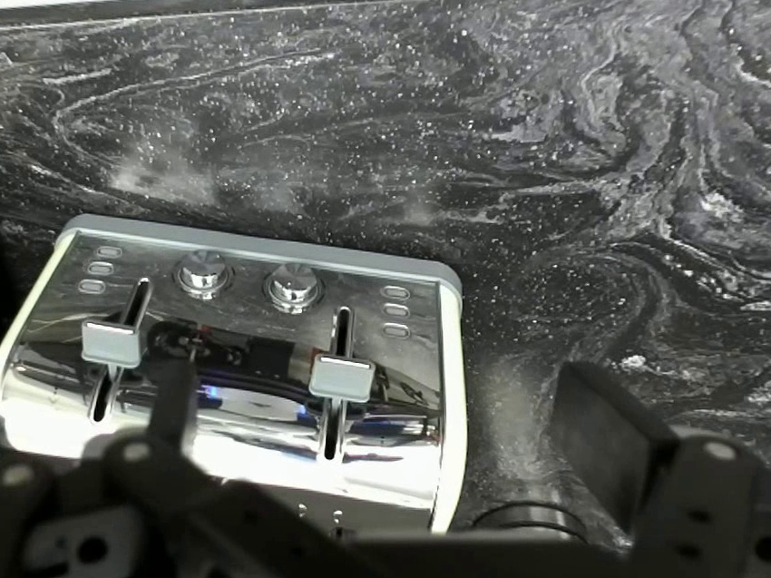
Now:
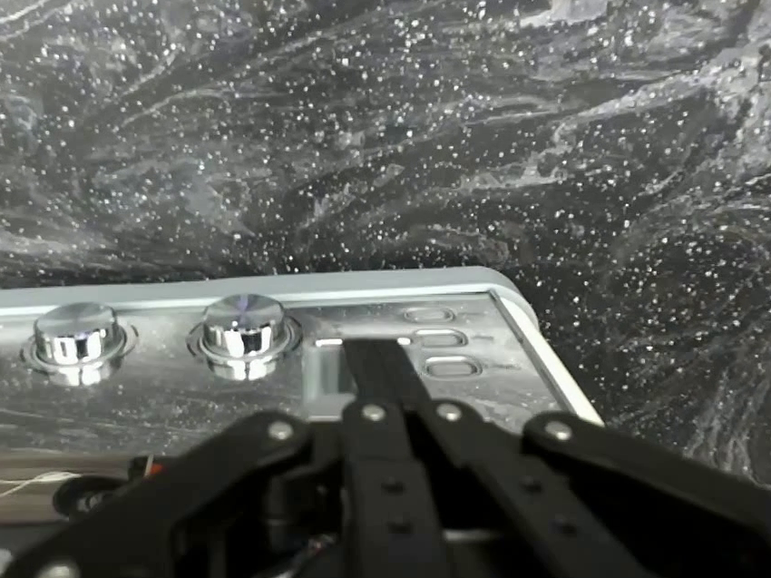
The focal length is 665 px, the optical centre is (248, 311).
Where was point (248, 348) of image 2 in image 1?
[294, 298]
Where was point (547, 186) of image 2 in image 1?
[490, 224]
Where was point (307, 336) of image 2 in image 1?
[326, 293]
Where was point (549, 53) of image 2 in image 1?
[505, 155]
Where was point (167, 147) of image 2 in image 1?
[267, 162]
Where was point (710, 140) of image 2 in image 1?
[592, 218]
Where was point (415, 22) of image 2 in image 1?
[429, 123]
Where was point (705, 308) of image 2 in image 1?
[572, 306]
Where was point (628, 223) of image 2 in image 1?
[534, 253]
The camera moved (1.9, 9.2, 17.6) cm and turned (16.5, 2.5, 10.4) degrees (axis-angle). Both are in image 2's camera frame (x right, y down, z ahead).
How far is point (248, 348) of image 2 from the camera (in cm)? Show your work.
In image 1: (294, 298)
Lens distortion: small
With the camera's turn undone = (294, 298) rotated by (-16.5, -2.5, -10.4) degrees = (281, 487)
Parallax in y = 487 - 348 = 139 px
Pixels from centre = 487 - 311 = 176 px
Depth = (focal length * move down - pixels from centre * move ahead) / parallax = (665 * 9.2 - 176 * 17.6) / 139 = (6118 - 3097.6) / 139 = 3020.4 / 139 = 21.7 cm
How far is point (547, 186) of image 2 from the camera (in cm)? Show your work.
In image 1: (490, 224)
Lens distortion: small
With the camera's turn undone = (490, 224) rotated by (-16.5, -2.5, -10.4) degrees = (455, 377)
Parallax in y = 377 - 186 = 191 px
Pixels from centre = 377 - 311 = 66 px
Depth = (focal length * move down - pixels from centre * move ahead) / parallax = (665 * 9.2 - 66 * 17.6) / 191 = (6118 - 1161.6) / 191 = 4956.4 / 191 = 25.9 cm
